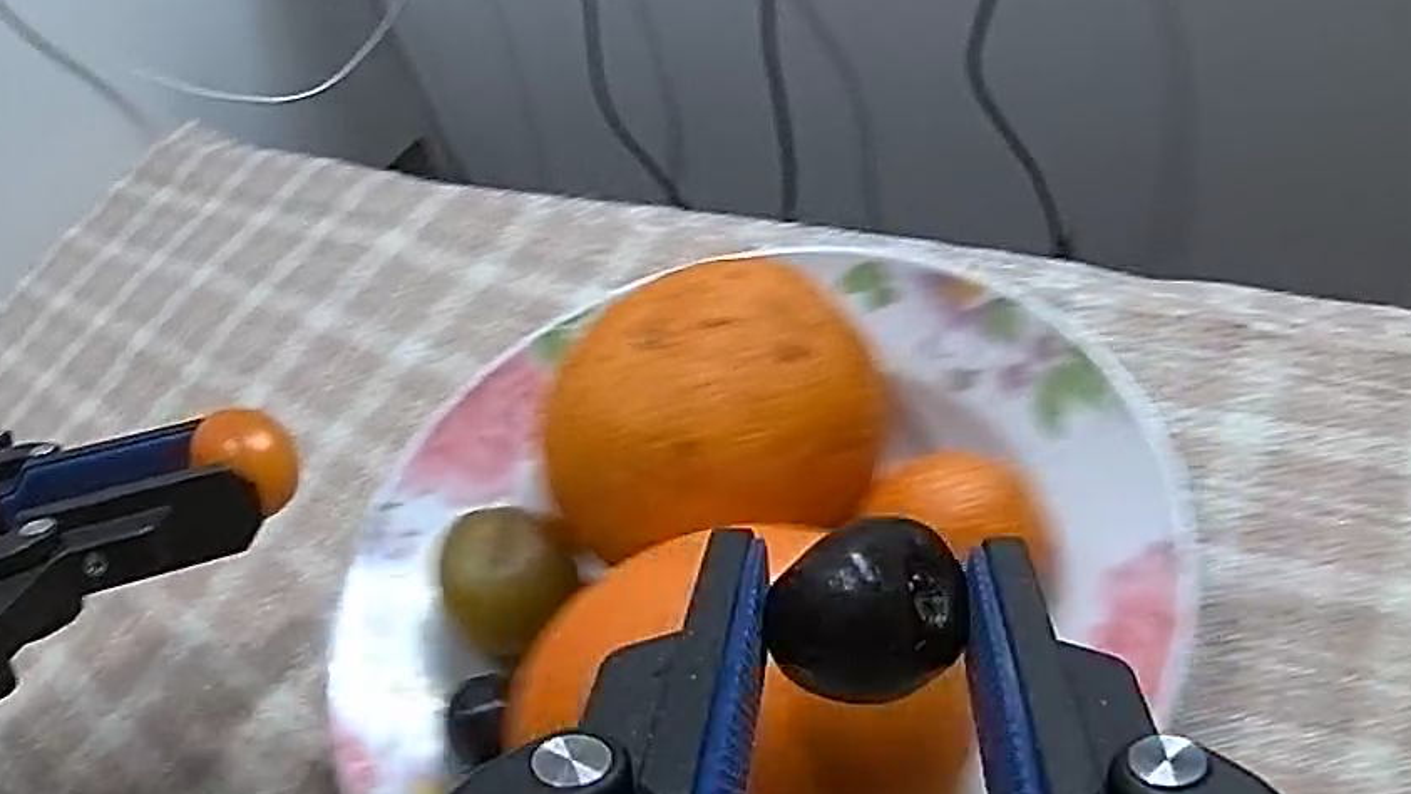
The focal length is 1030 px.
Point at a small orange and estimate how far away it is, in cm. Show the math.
Position in the image: (720, 391)
Edge pixels: (541, 434), (879, 375)
Apparent size = √((879 − 541)² + (434 − 375)²) = 343 px
Actual size ≈ 6.8 cm
Depth = focal length × actual size ÷ apparent size = 1030 × 6.8 ÷ 343 = 20.4 cm
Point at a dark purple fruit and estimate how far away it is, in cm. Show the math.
Position in the image: (867, 610)
Edge pixels: (786, 669), (954, 557)
Apparent size = √((954 − 786)² + (669 − 557)²) = 202 px
Actual size ≈ 2.3 cm
Depth = focal length × actual size ÷ apparent size = 1030 × 2.3 ÷ 202 = 11.7 cm
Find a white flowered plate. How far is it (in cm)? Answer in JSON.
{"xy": [980, 369], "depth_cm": 23.0}
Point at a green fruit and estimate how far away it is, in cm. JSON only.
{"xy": [506, 573], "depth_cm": 19.5}
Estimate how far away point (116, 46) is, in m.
0.452
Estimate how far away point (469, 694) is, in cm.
17.6
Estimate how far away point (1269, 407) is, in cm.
23.7
